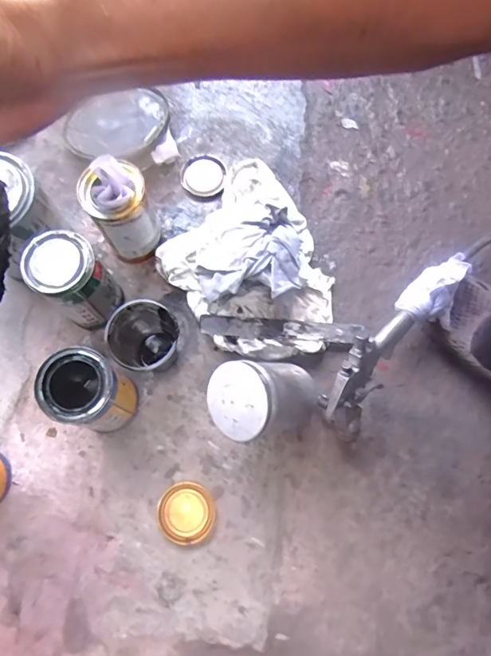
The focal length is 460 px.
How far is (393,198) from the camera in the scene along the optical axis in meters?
0.65

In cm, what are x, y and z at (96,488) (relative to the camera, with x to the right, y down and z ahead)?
(-17.6, 18.9, 53.4)

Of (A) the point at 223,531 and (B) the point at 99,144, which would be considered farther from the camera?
(B) the point at 99,144

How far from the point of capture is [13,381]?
570 millimetres

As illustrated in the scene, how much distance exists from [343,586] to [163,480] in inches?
9.39

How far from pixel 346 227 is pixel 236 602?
0.49m

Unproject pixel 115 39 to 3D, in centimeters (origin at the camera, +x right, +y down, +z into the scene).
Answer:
(-6.2, -13.8, 21.9)

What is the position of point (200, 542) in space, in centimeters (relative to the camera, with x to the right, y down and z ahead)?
(-5.1, 24.4, 51.8)

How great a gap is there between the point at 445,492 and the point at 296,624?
230 millimetres

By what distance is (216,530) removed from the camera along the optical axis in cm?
52.2

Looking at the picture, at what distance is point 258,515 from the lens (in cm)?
52.7

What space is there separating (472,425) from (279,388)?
0.29 meters

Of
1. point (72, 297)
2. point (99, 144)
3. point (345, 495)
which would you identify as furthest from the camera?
point (99, 144)

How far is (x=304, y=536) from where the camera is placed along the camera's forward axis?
526 mm

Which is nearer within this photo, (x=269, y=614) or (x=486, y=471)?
(x=269, y=614)

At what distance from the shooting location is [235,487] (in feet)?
1.75

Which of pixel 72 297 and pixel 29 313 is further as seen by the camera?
pixel 29 313

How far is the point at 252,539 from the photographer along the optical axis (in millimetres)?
521

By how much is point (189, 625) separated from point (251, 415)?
255 millimetres

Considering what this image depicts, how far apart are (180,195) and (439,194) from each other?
368 mm

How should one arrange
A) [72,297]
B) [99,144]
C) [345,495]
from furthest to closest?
[99,144]
[345,495]
[72,297]

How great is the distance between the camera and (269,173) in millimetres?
634

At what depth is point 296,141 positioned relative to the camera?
660 millimetres
